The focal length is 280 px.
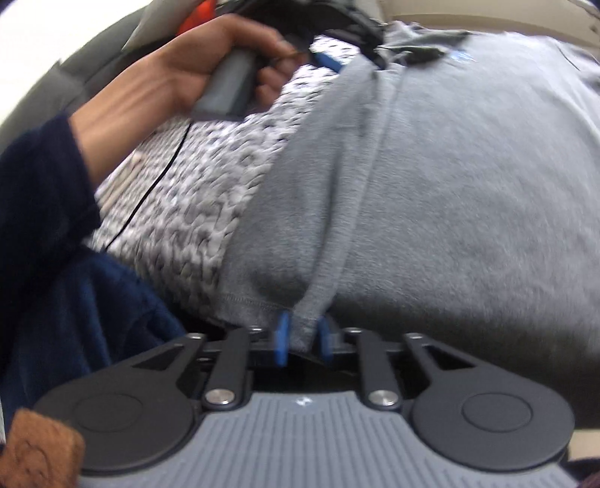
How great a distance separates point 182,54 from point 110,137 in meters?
0.078

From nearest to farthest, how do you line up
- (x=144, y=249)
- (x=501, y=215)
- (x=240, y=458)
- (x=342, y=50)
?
(x=240, y=458) < (x=501, y=215) < (x=144, y=249) < (x=342, y=50)

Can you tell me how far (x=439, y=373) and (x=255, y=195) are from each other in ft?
0.683

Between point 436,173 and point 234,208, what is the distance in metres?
0.172

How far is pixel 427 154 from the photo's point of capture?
0.189 metres

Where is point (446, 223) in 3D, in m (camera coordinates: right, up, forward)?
(0.090, 0.016, 0.156)

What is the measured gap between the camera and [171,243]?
269 mm

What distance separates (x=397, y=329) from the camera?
0.146m

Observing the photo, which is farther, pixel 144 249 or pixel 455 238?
pixel 144 249

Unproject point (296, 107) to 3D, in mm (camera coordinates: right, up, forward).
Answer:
(-6, 172, 309)

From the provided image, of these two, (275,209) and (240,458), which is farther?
(275,209)

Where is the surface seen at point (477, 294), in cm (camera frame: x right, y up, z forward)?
(9.5, -2.4, 12.7)

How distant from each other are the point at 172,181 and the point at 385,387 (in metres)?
0.396

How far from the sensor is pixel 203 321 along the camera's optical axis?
0.264 m

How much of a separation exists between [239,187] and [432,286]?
194 millimetres

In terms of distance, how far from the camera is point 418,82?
24.7cm

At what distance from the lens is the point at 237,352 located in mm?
78

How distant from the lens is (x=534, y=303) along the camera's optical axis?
10.8cm

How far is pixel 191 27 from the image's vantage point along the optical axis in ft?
1.511

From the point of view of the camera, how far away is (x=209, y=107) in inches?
6.76

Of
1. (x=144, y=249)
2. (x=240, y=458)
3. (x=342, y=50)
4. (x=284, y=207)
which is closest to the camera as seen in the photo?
(x=240, y=458)

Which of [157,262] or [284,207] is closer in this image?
[284,207]

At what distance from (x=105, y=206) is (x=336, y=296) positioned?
48.1 cm
